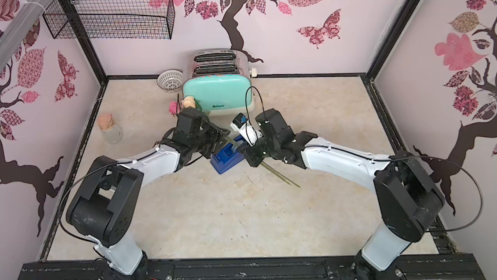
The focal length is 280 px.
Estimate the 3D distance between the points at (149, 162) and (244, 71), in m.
0.557
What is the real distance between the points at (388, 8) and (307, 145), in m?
0.746
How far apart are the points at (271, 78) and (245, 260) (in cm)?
72.7
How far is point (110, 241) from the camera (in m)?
0.468
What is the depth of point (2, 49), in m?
0.675
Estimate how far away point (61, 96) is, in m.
0.976
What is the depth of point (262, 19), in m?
1.082
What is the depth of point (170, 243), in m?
0.813
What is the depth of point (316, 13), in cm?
106.1
